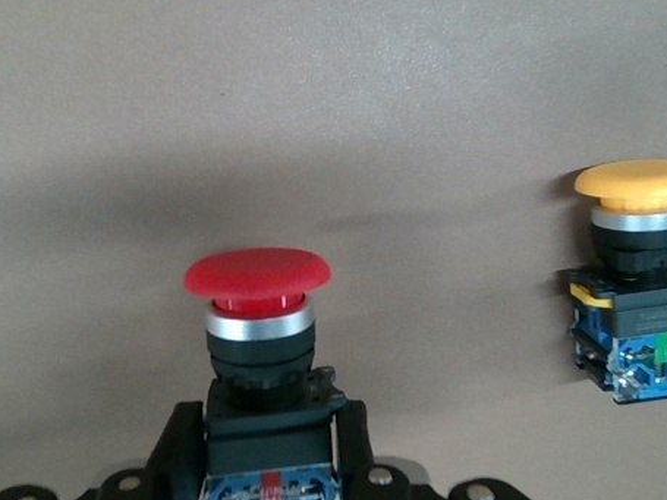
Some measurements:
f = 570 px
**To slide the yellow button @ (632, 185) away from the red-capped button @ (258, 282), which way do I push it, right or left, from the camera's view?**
Right.

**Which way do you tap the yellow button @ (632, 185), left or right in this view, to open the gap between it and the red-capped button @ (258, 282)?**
Right.

